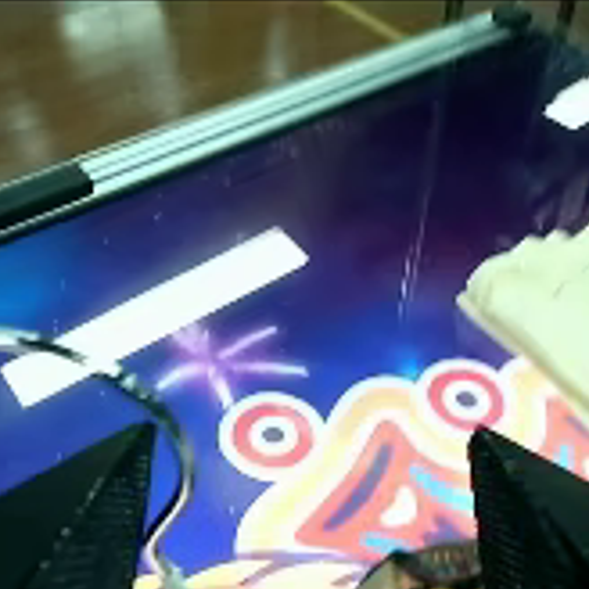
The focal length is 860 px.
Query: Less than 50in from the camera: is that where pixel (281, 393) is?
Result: Yep
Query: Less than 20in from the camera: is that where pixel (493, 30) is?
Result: Nope
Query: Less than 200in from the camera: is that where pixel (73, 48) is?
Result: Yep
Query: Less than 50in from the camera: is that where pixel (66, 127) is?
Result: Nope
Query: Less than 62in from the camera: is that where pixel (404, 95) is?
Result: Yep
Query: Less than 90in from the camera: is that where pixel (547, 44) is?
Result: Yep
